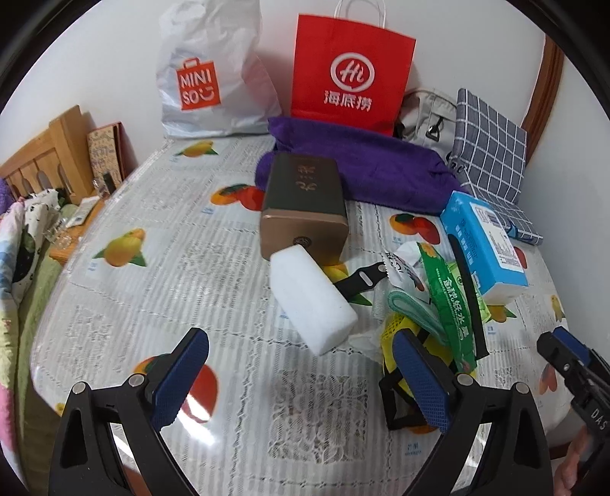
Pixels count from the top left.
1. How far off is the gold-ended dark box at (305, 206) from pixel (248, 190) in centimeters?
13.8 cm.
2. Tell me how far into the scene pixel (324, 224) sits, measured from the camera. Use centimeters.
20.2 cm.
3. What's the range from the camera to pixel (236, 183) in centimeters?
31.6 cm.
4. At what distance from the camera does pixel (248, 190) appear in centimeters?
30.8 cm.
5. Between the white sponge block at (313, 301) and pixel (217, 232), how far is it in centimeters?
15.6 cm.
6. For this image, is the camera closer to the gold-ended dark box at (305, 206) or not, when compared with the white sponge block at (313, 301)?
No.
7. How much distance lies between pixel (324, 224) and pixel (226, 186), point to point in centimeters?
18.4 cm.
